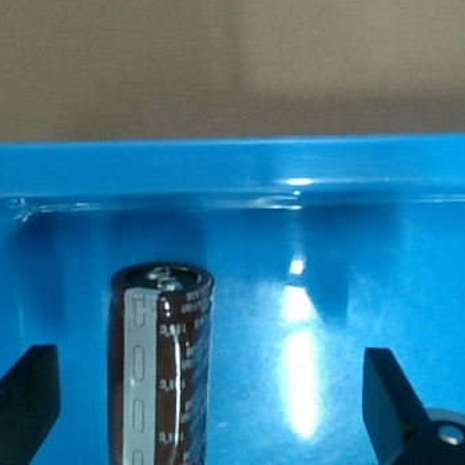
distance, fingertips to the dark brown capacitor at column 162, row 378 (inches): 1.0
